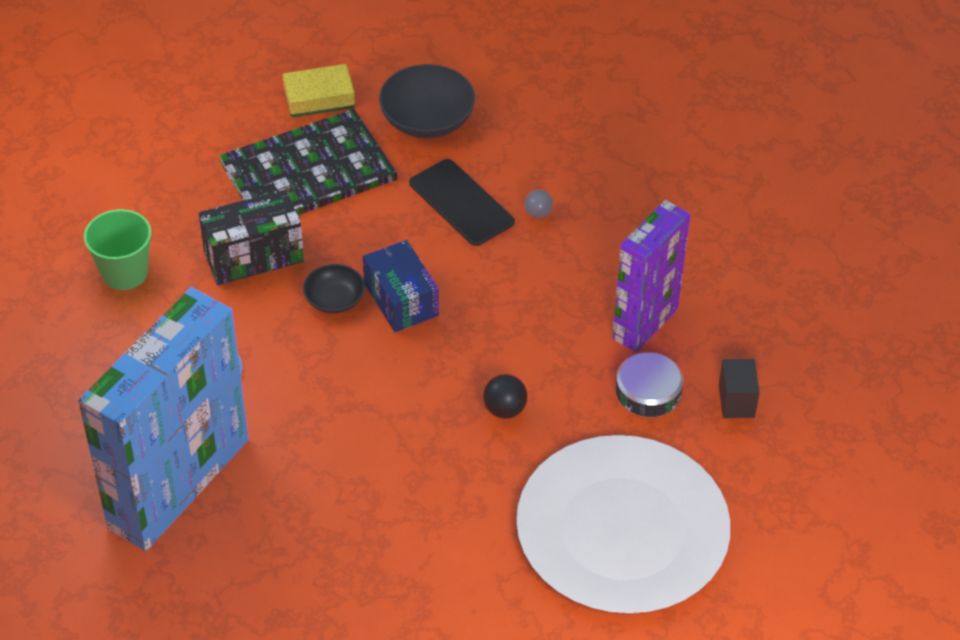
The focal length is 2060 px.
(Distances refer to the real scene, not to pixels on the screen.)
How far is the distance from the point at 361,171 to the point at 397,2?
1.219 ft

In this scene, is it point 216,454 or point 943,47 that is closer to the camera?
point 216,454

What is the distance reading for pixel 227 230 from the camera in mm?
2719

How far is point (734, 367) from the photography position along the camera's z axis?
2.616 metres

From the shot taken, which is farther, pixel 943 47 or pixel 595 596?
pixel 943 47

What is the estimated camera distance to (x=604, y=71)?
3038 mm

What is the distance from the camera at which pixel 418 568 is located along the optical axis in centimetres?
248.0

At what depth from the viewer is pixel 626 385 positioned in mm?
2618

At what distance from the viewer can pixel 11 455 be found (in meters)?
2.581

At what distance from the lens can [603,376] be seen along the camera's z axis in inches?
105.19

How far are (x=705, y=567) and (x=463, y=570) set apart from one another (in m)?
0.290

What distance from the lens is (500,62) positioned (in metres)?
3.048

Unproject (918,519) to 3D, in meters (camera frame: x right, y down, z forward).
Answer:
(0.539, 0.245, 2.534)

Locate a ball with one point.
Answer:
[505,396]

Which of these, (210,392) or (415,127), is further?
(415,127)

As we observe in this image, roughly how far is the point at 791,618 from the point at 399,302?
0.648 metres

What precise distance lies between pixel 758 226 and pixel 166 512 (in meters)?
0.916

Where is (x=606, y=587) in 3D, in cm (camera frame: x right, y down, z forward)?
(15.1, 31.9, 245.5)
